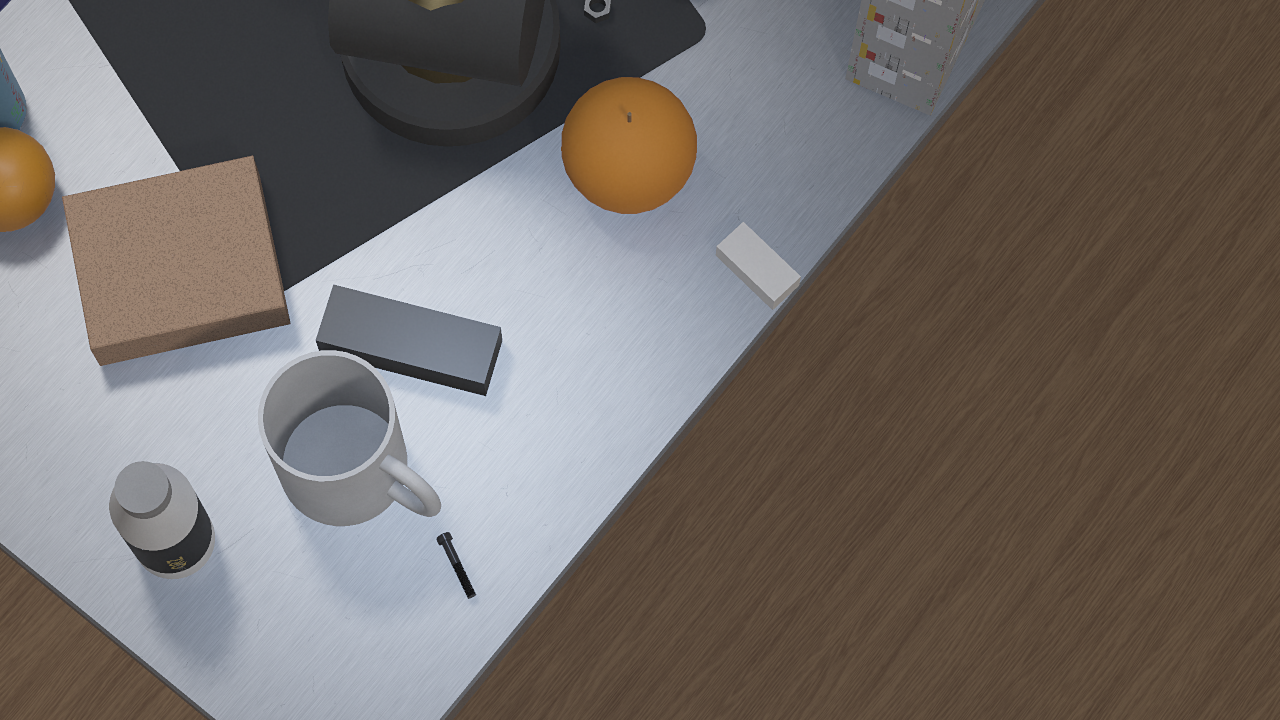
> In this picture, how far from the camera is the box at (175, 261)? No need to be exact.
Depth: 5 feet.
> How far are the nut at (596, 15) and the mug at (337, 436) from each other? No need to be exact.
They're about 1 foot apart.
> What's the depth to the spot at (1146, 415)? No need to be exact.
Estimated at 8 feet.
